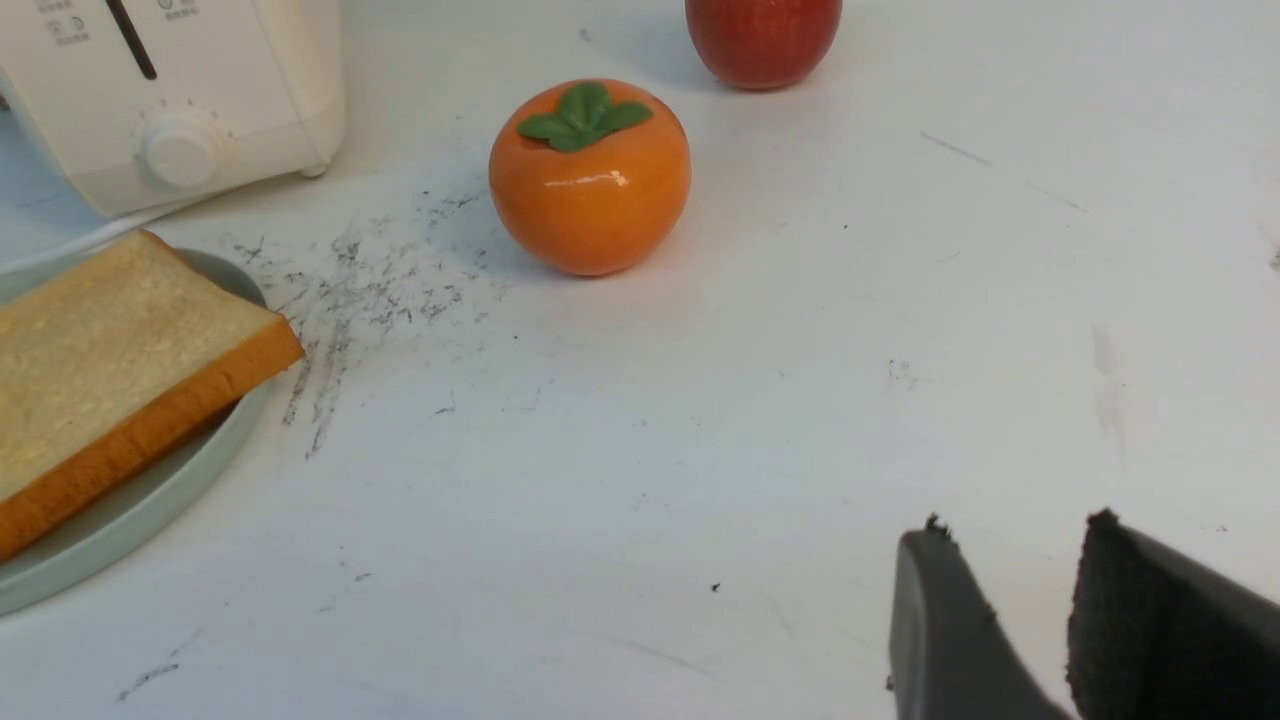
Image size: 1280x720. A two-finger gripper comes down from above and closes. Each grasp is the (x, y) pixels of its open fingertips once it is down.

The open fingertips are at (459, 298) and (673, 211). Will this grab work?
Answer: No

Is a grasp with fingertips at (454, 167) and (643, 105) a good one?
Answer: No

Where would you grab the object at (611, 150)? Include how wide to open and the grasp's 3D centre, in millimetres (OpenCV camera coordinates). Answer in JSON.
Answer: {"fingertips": [[484, 209], [703, 167]], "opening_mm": 90, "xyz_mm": [-26, -76, 367]}

